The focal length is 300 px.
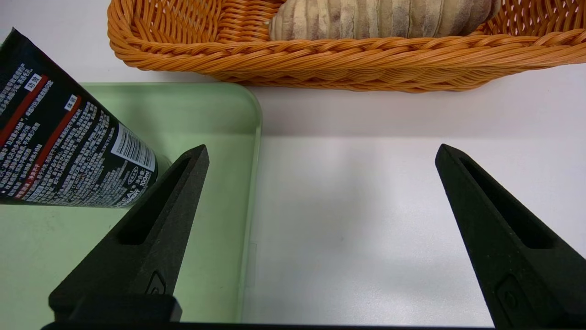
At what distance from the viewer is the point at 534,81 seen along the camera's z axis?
240 mm

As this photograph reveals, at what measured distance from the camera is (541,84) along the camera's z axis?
238mm

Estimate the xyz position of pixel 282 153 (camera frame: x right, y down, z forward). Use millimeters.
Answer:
(-11, -11, 243)

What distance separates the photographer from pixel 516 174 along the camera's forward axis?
21.9 centimetres

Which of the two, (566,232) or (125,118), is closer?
(566,232)

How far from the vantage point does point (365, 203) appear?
0.224 m

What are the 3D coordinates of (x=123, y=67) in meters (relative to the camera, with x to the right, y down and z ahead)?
(-0.165, -0.095, 0.283)

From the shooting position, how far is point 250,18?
26.6cm

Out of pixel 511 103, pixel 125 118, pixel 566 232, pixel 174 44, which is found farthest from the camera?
pixel 125 118

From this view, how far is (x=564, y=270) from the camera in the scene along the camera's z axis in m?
0.066

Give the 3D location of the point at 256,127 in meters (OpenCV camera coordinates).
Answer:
(-0.032, -0.033, 0.244)

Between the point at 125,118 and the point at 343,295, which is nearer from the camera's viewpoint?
the point at 343,295

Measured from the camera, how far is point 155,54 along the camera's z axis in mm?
173

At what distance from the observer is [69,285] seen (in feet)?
0.201

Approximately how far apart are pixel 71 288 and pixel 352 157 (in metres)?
0.200

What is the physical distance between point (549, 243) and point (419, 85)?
17.9 centimetres

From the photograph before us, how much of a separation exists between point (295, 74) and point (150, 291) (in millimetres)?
187

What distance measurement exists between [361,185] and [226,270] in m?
0.119

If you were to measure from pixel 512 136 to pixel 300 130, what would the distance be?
0.543 feet

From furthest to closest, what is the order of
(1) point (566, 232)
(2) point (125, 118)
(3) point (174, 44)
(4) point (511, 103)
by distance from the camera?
(2) point (125, 118) > (4) point (511, 103) > (1) point (566, 232) > (3) point (174, 44)

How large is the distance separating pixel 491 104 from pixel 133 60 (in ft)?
0.857

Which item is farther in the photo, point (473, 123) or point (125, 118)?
point (125, 118)

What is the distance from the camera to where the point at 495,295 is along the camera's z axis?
0.262ft
